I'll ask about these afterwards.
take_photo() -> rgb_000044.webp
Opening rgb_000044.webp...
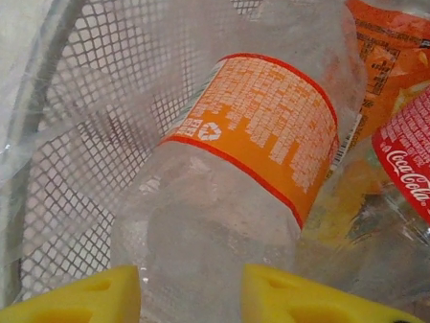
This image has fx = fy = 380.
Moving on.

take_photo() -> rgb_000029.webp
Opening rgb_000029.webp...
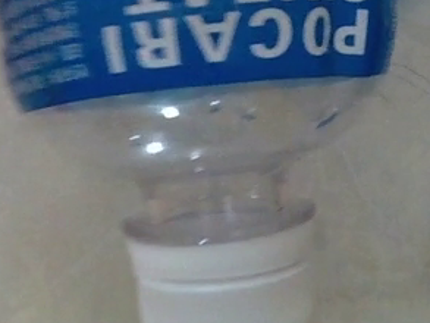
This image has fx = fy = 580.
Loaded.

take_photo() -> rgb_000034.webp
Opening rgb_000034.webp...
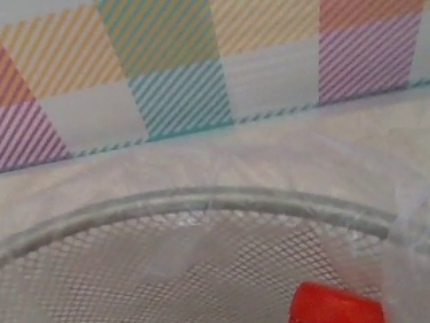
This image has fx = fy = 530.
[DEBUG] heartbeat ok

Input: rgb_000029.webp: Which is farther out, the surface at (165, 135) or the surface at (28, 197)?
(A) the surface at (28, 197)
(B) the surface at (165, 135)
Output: A
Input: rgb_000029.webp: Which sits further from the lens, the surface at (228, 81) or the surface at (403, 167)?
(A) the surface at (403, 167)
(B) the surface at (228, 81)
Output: A
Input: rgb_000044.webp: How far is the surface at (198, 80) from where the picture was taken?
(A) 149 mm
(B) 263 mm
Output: A
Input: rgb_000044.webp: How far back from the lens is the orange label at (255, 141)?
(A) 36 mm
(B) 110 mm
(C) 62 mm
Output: B
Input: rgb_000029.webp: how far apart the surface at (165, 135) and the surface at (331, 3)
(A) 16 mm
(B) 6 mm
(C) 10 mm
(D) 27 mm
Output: D
